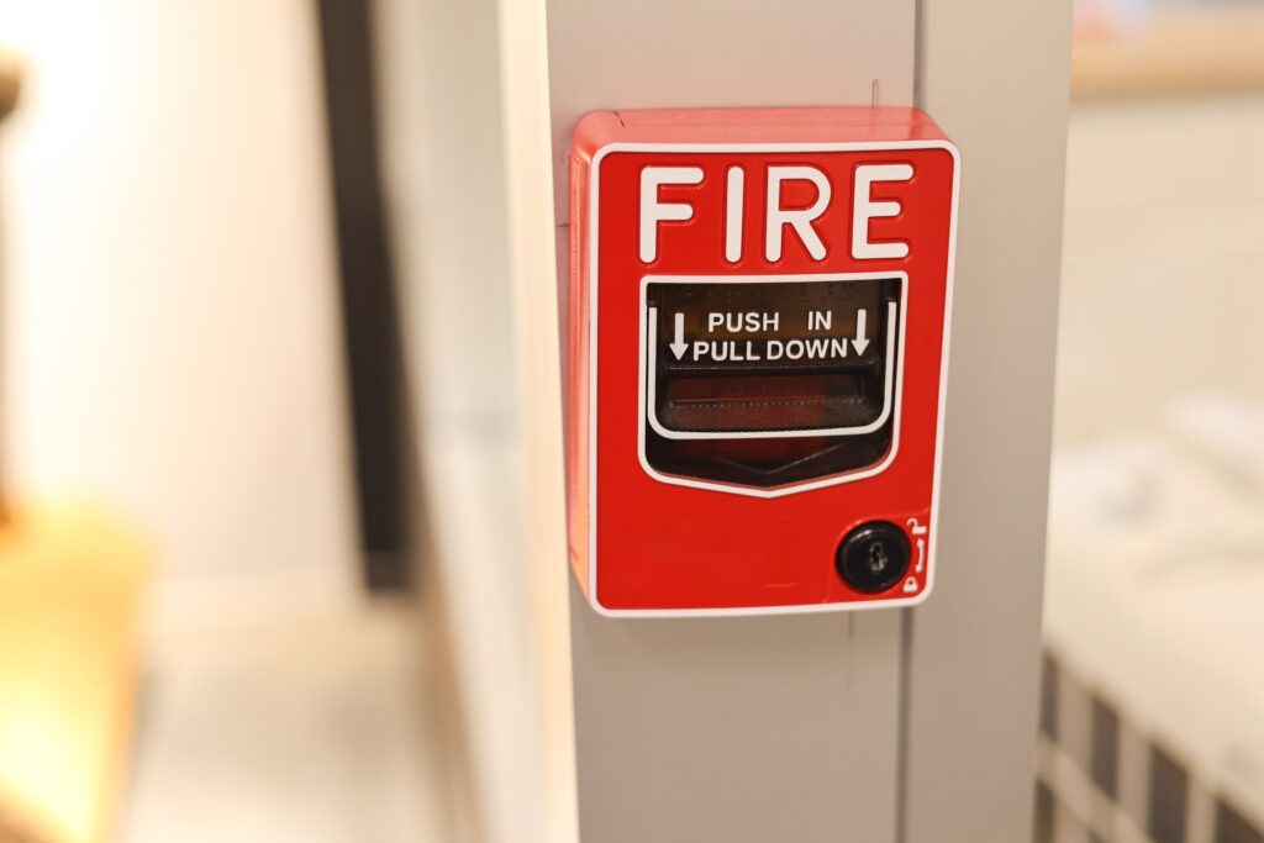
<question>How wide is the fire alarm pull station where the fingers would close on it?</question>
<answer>That'd be about 110 mm.</answer>
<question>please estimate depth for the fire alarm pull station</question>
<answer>Estimated at 518 mm.</answer>
